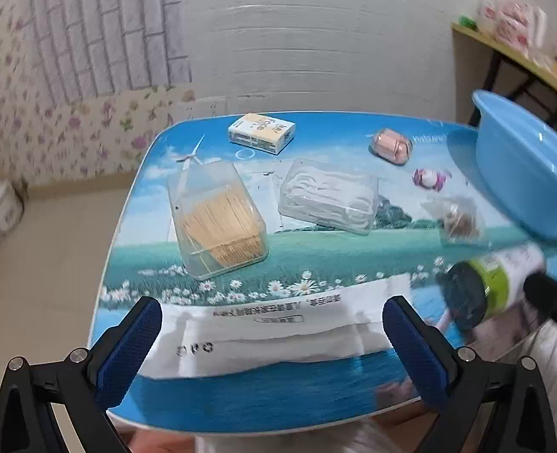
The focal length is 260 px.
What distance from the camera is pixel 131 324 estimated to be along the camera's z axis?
81 mm

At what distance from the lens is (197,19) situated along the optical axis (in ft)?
1.88

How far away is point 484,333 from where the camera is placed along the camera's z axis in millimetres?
144

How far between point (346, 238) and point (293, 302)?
70mm

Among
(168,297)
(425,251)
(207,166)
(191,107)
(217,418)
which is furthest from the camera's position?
(191,107)

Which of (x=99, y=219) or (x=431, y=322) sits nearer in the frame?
(x=431, y=322)

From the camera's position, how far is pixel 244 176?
0.833ft

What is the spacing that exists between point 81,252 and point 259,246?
3.354 feet

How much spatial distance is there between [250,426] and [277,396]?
0.079ft

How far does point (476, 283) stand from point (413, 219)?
99 millimetres

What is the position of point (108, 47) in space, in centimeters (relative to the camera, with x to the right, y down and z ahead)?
(-55.2, -58.0, 57.2)

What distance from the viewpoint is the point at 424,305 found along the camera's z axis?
0.16m

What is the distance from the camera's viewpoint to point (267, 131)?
27.1 centimetres

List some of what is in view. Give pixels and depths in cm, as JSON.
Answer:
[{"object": "small yellow-and-white carton", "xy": [262, 132], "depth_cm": 26.9}, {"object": "white paper packet", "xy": [272, 334], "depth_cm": 15.2}]

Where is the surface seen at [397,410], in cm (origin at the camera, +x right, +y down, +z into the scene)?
(7.3, 11.2, 12.0)

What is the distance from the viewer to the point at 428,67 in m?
0.71

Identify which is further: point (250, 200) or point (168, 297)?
point (250, 200)

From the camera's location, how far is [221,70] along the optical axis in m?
0.72
